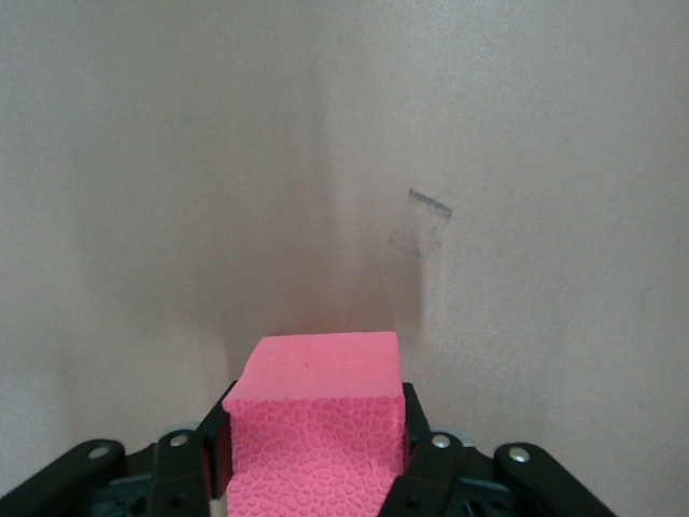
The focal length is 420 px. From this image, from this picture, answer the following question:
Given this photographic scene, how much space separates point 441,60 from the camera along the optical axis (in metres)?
0.164

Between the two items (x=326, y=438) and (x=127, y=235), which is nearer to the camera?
(x=326, y=438)

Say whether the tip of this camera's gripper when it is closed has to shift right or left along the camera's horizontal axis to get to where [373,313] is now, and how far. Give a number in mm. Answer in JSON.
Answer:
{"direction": "right", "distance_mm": 21}

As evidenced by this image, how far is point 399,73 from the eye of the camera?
0.165m

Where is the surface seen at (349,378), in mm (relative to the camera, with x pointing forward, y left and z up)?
(137, 0, -38)

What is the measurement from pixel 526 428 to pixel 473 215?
9.8 centimetres

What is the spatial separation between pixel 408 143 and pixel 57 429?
0.682 ft

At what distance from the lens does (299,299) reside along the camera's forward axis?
0.594ft

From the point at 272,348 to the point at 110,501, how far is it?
0.075 m

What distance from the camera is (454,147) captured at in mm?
168

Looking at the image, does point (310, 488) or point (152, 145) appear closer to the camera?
point (310, 488)

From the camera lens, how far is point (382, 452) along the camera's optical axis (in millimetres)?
125

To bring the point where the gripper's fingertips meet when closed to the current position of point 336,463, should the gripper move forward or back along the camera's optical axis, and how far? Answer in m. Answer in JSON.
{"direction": "back", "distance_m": 0.038}

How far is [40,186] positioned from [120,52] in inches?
2.64

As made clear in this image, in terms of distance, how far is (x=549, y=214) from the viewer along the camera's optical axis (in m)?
0.171

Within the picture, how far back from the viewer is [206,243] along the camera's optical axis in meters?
0.179

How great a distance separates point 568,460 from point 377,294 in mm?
115

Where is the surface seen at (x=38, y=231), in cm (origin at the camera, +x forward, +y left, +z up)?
(18.1, 13.6, 1.4)

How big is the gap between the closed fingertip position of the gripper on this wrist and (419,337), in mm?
54

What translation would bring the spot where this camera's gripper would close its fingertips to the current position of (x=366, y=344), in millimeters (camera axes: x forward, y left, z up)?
(2, -18, 30)

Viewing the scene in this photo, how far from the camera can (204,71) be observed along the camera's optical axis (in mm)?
168

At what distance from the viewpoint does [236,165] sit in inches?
6.83

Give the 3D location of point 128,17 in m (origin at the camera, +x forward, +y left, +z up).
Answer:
(0.167, 0.088, 0.099)

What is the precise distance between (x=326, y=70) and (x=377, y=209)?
0.059 m

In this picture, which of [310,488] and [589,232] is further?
[589,232]
